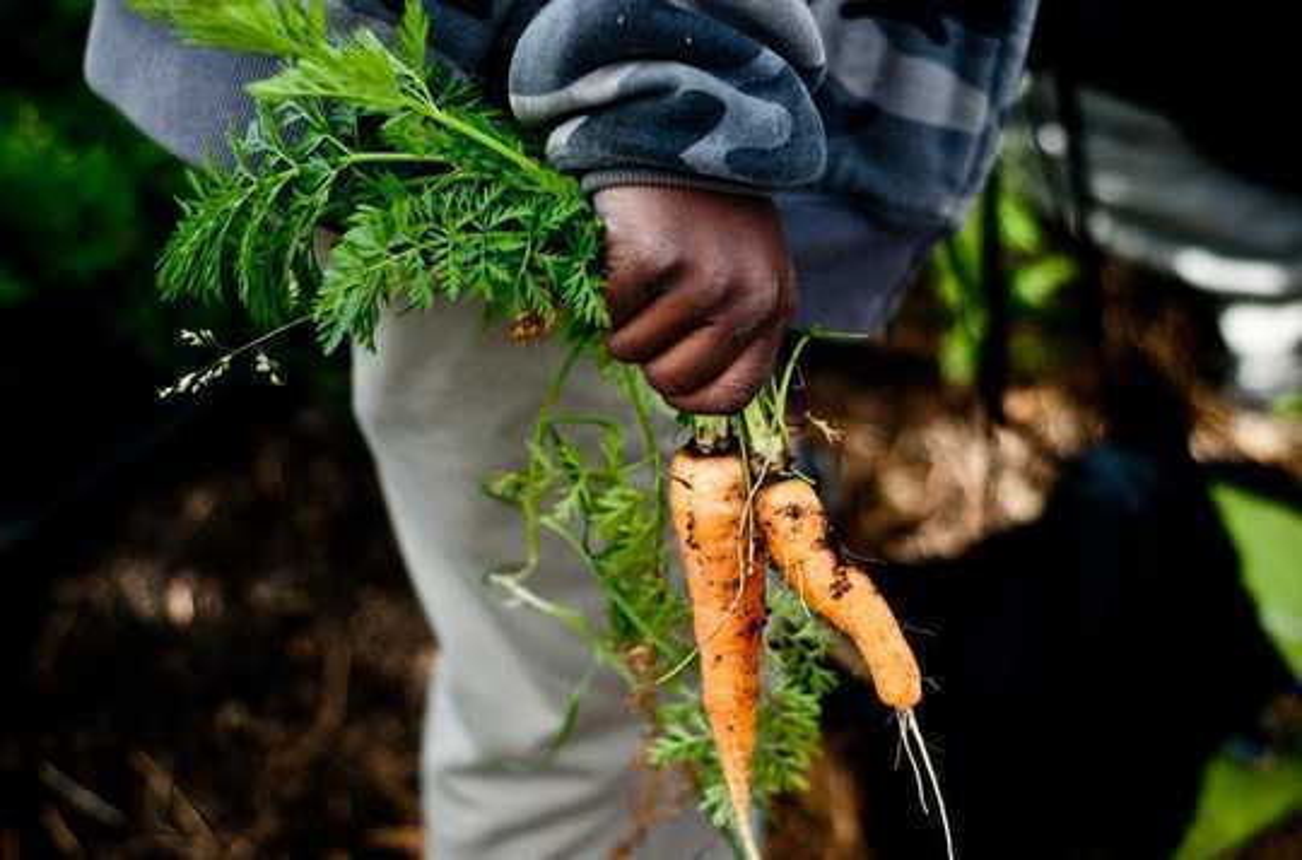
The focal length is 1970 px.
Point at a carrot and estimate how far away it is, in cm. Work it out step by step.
Position in the image: (724, 610)
Edges: (705, 456), (753, 856)
Apparent size = √((753 - 705)² + (856 - 456)²) = 403 px
True size ≈ 15.0 cm
Depth = focal length · true size / apparent size = 1970 · 15.0 / 403 = 73.3 cm
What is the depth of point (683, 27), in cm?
62.3
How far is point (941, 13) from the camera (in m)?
0.730
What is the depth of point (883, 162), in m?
0.747
